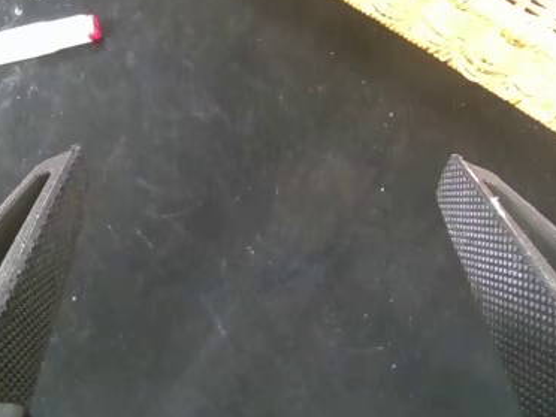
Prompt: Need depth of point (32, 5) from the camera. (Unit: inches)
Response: about 10.8 inches

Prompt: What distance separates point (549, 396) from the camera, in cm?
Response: about 9.4 centimetres

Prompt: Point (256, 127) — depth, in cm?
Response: about 26.7 centimetres

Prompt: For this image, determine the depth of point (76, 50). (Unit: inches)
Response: about 10.8 inches

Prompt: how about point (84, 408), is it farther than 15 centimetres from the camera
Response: yes

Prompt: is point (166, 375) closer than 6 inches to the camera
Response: no

